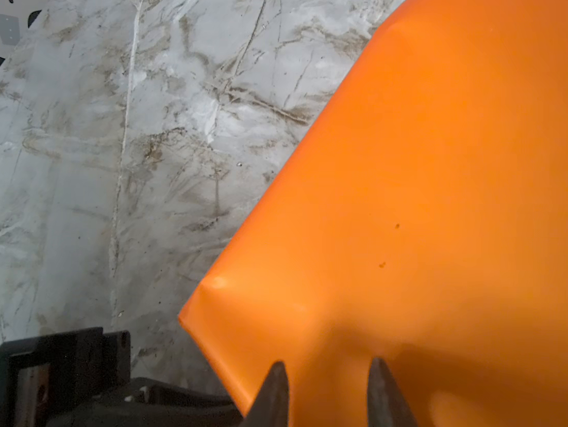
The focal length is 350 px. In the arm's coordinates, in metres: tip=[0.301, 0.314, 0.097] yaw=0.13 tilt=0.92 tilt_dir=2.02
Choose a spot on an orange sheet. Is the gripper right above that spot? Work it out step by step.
Orange sheet: pixel (543, 212)
Spot straight below the gripper: (330, 379)
Offset right in the image ≈ 0.058 m
Offset up in the image ≈ 0.037 m
Image right, in the arm's axes = (cos(yaw), sin(yaw)) = (cos(0.13), sin(0.13)) = (0.992, 0.130)
Image up, in the arm's axes = (-sin(yaw), cos(yaw)) = (-0.130, 0.992)
Move = offset right · image right + offset up · image up = 0.058 · (0.992, 0.130) + 0.037 · (-0.130, 0.992) = (0.053, 0.044) m
New position = tip + move = (0.301, 0.314) + (0.053, 0.044) = (0.354, 0.358) m
Length of the move = √(0.053² + 0.044²) = 0.069 m
Lined up (within 0.02 m)? 0.069 ≥ 0.02, so no
